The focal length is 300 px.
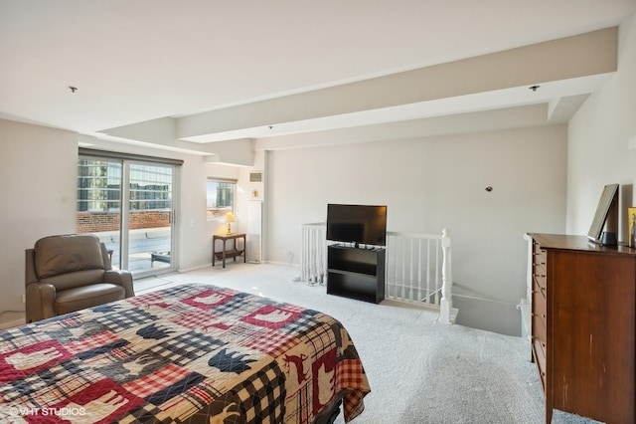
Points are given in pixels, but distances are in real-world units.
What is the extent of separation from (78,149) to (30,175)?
68cm

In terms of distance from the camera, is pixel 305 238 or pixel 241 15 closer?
pixel 241 15

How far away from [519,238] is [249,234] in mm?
5323

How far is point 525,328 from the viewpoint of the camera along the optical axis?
356 cm

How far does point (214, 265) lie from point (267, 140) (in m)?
2.98

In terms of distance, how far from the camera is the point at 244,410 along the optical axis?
1241 millimetres

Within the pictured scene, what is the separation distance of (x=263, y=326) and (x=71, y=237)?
3320mm

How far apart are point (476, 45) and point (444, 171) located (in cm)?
325

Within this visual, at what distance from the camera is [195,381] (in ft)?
4.23

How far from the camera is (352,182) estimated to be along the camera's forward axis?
19.6ft

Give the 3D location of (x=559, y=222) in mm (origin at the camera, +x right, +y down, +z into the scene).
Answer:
(3484, 150, 4320)

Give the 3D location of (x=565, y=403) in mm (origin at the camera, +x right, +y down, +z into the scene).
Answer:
(1528, 1179, 1850)

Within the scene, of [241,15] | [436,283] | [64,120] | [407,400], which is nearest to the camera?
[241,15]

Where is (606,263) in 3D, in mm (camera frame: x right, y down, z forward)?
(1671, 296, 1737)

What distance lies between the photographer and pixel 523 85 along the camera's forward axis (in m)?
2.59

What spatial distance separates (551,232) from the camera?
4.38 m

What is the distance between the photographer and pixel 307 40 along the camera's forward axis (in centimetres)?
193

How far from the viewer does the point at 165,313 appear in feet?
6.80

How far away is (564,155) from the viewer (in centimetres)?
425

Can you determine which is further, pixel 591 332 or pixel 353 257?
pixel 353 257

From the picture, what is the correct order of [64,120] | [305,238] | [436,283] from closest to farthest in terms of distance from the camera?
[64,120]
[436,283]
[305,238]

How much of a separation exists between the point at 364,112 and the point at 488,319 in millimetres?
3763

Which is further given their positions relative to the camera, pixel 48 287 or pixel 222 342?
pixel 48 287
